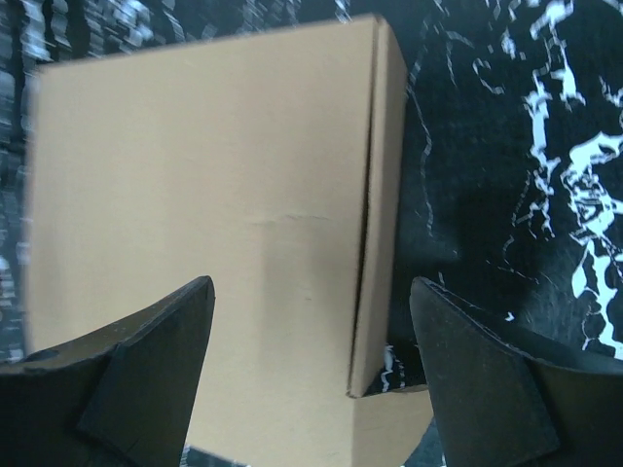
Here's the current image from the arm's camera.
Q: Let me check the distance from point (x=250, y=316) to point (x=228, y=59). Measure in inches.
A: about 5.6 in
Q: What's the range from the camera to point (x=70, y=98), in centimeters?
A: about 26.3 cm
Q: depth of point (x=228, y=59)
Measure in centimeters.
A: about 21.2 cm
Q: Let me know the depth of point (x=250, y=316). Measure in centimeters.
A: about 20.5 cm
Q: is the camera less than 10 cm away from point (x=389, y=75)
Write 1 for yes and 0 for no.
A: 0
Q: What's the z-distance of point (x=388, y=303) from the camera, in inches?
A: about 9.1 in
